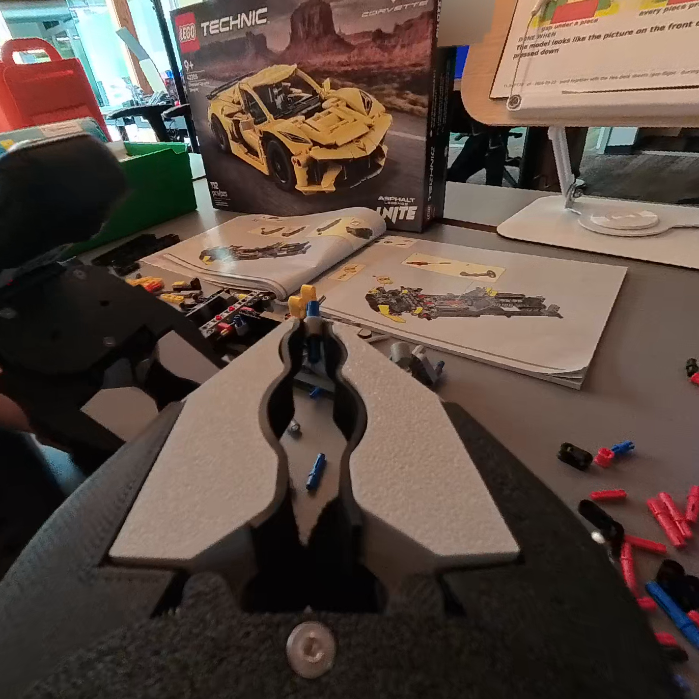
point (x=7, y=275) distance from lens (cm): 16.7
point (x=605, y=254) z-depth (cm): 44.1
point (x=187, y=211) distance from lens (cm): 69.8
point (x=697, y=391) camera depth (cm): 27.1
depth reading for point (x=446, y=164) (cm): 53.3
direct distance point (x=446, y=164)–point (x=7, y=275) (cm): 49.2
greater camera distance (point (x=415, y=308), point (x=244, y=482)): point (x=415, y=308)
